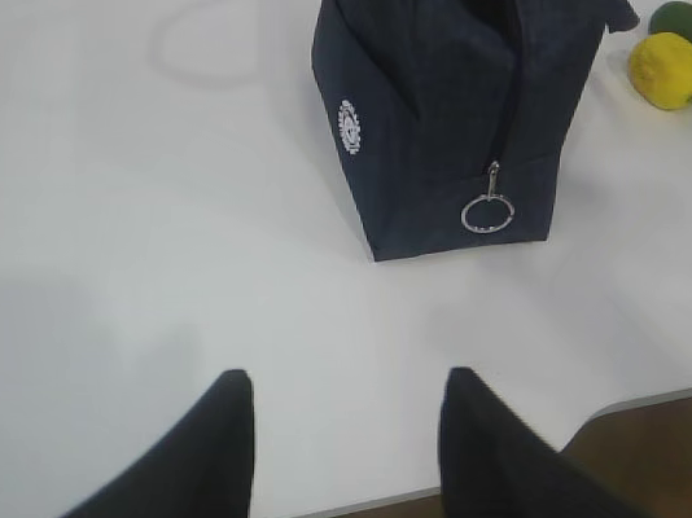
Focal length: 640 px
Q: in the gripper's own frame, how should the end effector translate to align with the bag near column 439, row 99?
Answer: 4.8 cm right and 2.7 cm up.
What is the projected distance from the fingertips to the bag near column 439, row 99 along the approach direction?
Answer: 22.4 cm.
